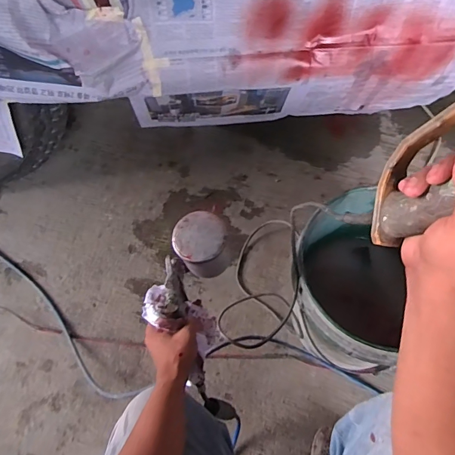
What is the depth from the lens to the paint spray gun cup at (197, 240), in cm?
60.7
